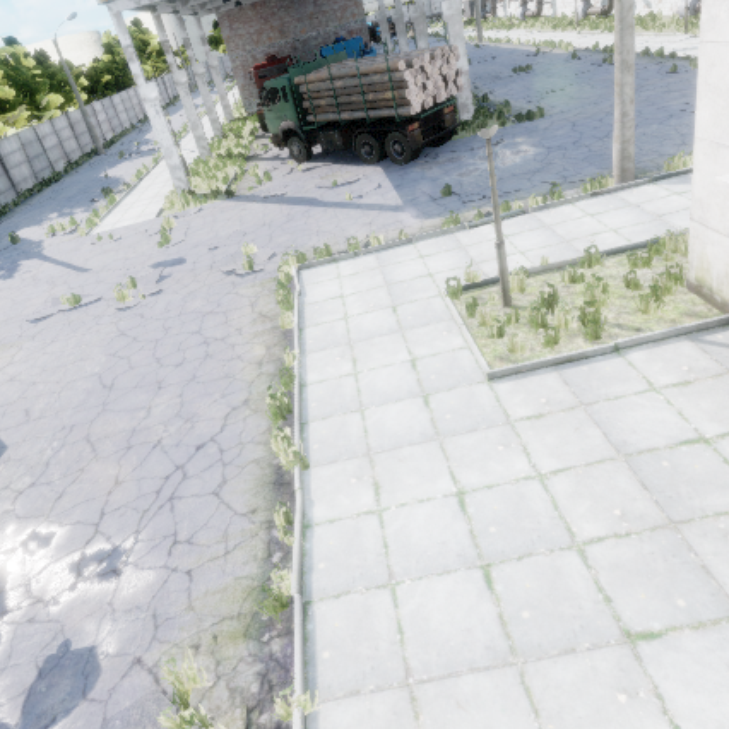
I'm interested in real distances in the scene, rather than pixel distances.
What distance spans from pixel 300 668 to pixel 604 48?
33.8m

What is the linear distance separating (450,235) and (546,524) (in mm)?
8611

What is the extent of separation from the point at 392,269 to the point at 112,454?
279 inches

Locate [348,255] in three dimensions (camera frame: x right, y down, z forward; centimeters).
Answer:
(-45, -283, 1369)

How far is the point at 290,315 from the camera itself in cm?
1164

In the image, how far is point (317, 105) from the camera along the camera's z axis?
20.5 m

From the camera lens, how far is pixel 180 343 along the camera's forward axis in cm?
1192

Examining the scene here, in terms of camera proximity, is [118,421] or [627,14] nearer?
[118,421]

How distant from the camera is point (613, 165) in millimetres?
13951

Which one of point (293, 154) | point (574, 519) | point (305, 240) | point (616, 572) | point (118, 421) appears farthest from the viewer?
point (293, 154)

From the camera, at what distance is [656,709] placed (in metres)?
5.05

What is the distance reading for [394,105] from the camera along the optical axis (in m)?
17.9

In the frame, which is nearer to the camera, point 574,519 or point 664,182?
point 574,519

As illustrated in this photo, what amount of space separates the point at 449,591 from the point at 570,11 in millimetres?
56275

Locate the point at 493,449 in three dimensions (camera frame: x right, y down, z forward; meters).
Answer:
(1.68, 1.06, 7.63)

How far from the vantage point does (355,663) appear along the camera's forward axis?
5.77 metres

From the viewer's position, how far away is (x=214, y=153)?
3009 centimetres

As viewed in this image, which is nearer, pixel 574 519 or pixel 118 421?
pixel 574 519

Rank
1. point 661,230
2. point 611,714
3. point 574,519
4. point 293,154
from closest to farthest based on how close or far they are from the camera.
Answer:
1. point 611,714
2. point 574,519
3. point 661,230
4. point 293,154

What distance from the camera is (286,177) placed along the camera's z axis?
72.5 feet

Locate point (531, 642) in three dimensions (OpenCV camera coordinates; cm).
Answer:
(152, 252, 563)

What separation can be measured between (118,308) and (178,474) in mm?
7469

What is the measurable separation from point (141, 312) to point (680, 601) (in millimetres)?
12418
